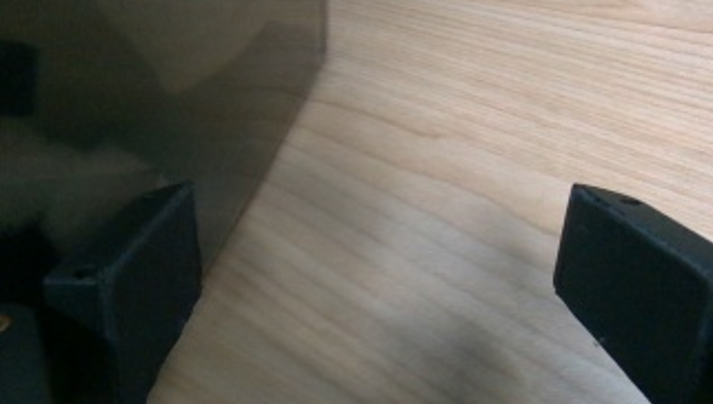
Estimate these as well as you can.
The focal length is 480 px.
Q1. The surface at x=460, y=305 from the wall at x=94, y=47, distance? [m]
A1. Close to 0.102 meters.

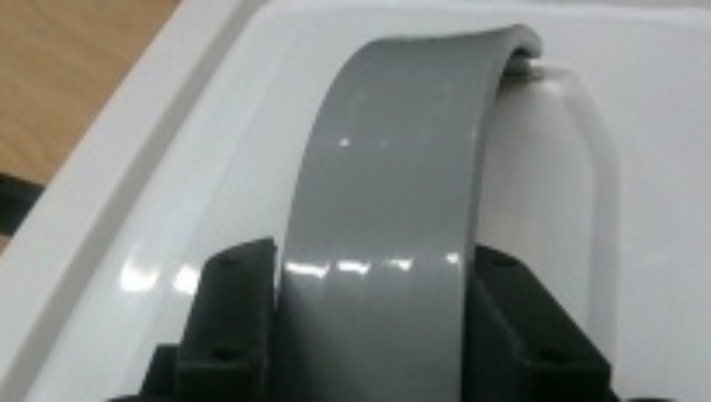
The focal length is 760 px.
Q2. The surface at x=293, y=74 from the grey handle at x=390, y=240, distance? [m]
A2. Close to 0.125 meters.

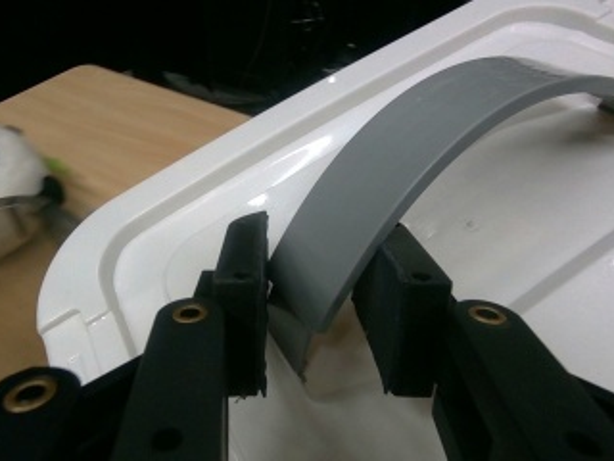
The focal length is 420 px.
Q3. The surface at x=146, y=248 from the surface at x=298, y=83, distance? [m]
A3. Close to 1.785 meters.

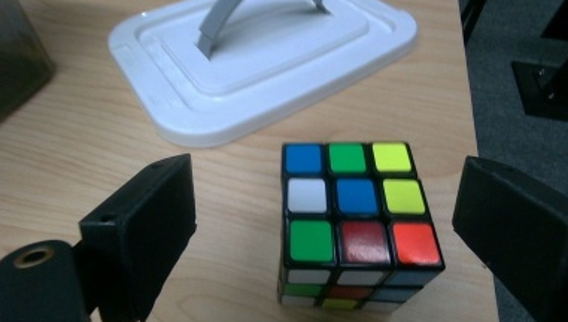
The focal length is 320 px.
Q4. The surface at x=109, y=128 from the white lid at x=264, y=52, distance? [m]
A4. Close to 0.128 meters.

